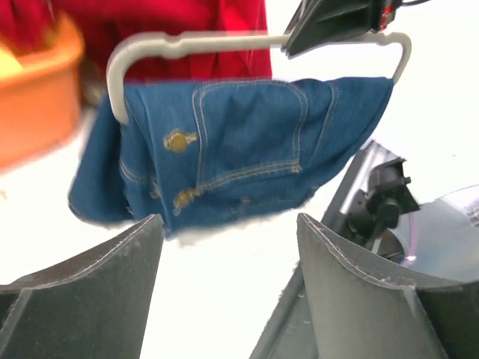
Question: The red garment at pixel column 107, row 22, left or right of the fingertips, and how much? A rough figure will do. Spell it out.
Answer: left by sixteen centimetres

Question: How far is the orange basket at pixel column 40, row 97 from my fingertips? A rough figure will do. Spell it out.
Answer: thirty-four centimetres

